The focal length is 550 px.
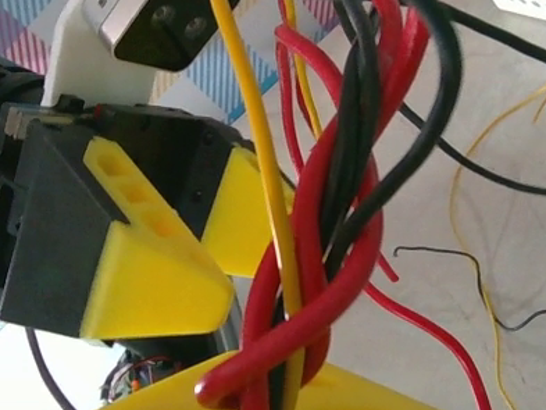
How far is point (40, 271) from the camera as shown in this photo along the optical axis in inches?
5.85

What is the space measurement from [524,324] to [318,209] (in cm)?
29.1

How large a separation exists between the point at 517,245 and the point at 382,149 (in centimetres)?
16.2

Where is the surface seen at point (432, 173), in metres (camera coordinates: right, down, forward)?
(0.123, -0.025, 0.423)

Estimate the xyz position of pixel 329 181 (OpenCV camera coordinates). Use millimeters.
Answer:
(7, -3, 65)

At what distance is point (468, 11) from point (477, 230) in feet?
0.80

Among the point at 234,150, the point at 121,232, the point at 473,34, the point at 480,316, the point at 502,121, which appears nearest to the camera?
the point at 121,232

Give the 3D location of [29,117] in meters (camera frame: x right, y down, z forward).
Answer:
(-0.076, -0.027, 0.165)

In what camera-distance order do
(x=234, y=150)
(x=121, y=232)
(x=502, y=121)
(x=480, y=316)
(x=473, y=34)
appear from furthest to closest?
(x=473, y=34)
(x=502, y=121)
(x=480, y=316)
(x=234, y=150)
(x=121, y=232)

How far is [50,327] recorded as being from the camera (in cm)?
14.9

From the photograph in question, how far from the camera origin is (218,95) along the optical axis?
0.73 metres

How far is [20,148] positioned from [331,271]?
0.14 meters

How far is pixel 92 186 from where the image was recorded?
0.14 meters

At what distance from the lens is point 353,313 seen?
39.9 centimetres

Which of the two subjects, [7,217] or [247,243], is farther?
[247,243]

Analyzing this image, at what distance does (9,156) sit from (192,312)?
0.08 m

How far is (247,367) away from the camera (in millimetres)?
59

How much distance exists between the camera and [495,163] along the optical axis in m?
0.39

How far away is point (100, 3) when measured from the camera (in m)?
0.18

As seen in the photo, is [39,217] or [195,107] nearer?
[39,217]

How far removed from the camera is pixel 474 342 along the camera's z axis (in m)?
0.33

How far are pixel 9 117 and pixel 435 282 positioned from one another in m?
0.29

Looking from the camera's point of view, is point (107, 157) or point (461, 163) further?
point (461, 163)
